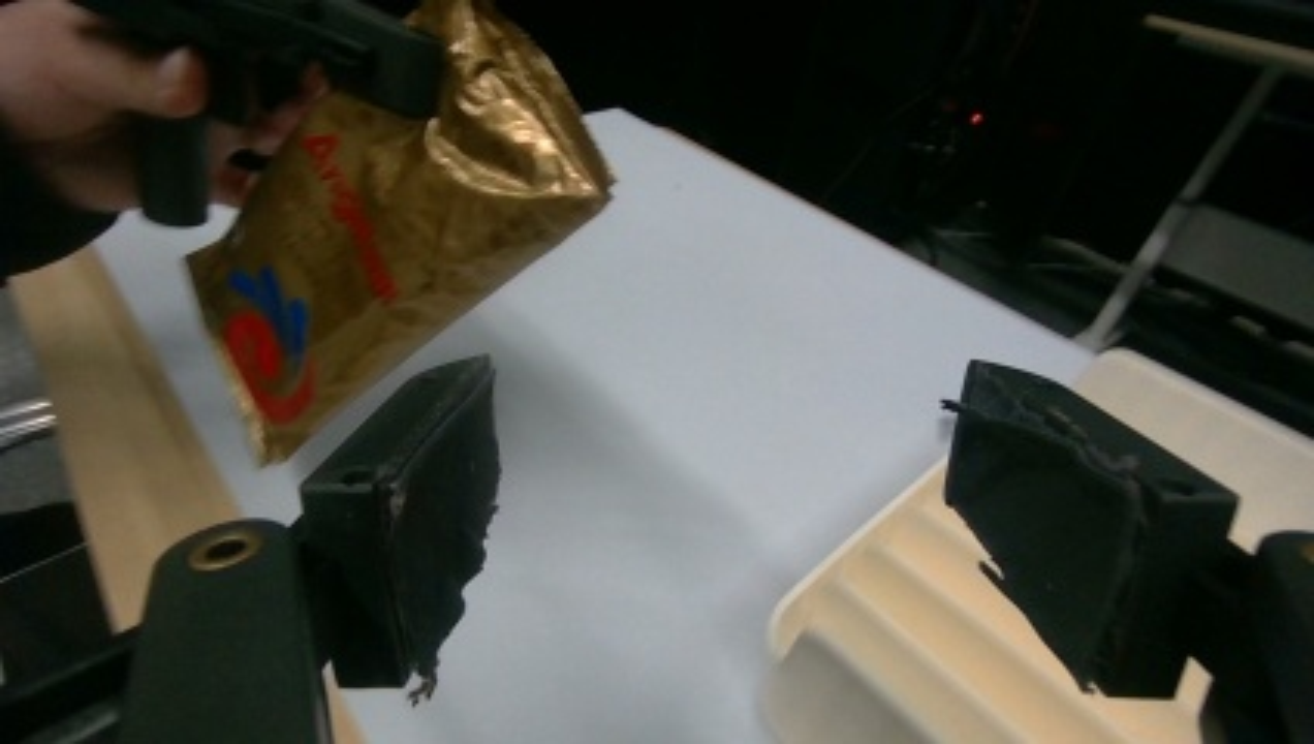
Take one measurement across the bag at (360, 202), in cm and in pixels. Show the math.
True size ≈ 8.4 cm
Opposite edges: (301, 128), (451, 318)
Apparent size = √((451 − 301)² + (318 − 128)²) = 242 px
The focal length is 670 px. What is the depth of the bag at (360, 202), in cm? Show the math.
Distance = focal length × true size ÷ apparent size = 670 × 8.4 ÷ 242 = 23.3 cm
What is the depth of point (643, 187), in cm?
60.8
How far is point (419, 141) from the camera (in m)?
0.213
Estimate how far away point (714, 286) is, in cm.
49.3
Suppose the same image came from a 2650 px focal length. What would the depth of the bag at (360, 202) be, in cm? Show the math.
Distance = focal length × true size ÷ apparent size = 2650 × 8.4 ÷ 242 = 92.0 cm
